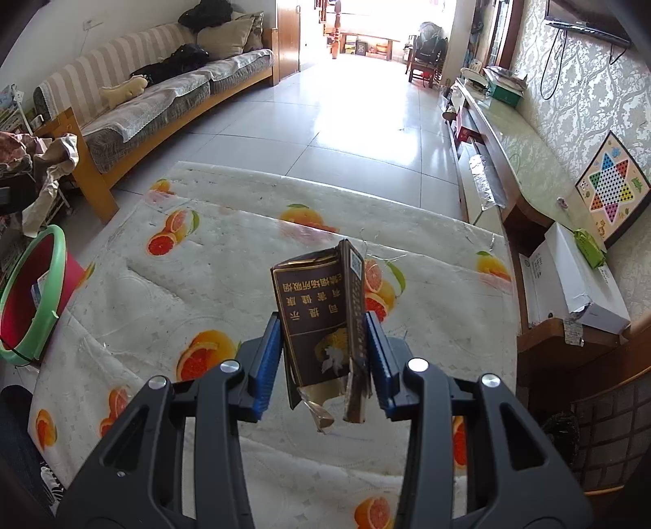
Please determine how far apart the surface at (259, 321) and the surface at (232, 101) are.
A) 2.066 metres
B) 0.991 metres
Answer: A)
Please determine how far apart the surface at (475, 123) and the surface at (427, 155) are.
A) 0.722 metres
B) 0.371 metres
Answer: B)
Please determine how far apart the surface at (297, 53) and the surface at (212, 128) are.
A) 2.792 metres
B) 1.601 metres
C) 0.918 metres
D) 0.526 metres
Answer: B)
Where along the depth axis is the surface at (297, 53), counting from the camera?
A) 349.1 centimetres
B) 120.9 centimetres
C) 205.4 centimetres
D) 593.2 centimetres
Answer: C)
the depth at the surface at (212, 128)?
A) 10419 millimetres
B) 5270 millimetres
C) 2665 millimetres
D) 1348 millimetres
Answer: D)
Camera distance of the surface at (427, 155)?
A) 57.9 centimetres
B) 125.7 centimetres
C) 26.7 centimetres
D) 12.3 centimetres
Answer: B)
